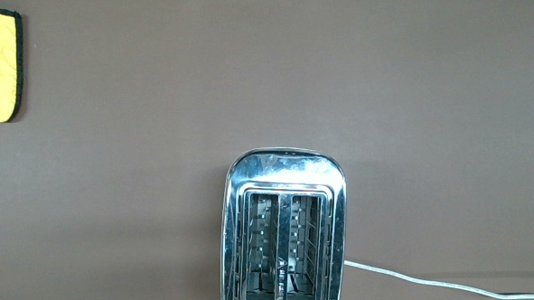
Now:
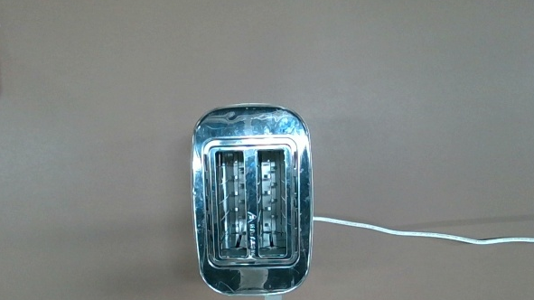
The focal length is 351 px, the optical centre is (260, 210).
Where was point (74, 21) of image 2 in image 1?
[110, 47]
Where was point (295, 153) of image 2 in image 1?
[331, 201]
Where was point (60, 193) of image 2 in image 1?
[78, 217]
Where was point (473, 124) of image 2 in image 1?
[499, 177]
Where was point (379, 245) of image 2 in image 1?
[398, 292]
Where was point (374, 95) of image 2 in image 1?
[403, 142]
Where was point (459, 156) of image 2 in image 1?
[484, 209]
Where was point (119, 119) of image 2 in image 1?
[145, 147]
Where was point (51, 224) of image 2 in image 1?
[64, 247]
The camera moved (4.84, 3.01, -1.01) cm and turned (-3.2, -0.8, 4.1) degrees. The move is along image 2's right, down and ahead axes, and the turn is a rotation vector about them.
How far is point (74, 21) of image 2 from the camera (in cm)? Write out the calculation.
Match in image 1: (110, 47)
Lens distortion: small
Without the rotation = (110, 47) rotated by (3.2, 0.8, -4.1) degrees = (100, 35)
Shift in x = 100 - 74 = 26 px
Pixels from centre = 100 - 260 = -160 px
Depth = (focal length · move right - pixels from centre · move ahead) / shift = (351 · 4.84 - (-160) · (-1.01)) / 26 = (1698.84 - 161.6) / 26 = 1537.24 / 26 = 59.1 cm
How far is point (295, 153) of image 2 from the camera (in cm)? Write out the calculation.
Match in image 1: (331, 201)
Lens distortion: small
Without the rotation = (331, 201) rotated by (3.2, 0.8, -4.1) degrees = (335, 176)
Shift in x = 335 - 295 = 40 px
Pixels from centre = 335 - 260 = 75 px
Depth = (focal length · move right - pixels from centre · move ahead) / shift = (351 · 4.84 - 75 · (-1.01)) / 40 = (1698.84 - (-75.75)) / 40 = 1774.59 / 40 = 44.4 cm
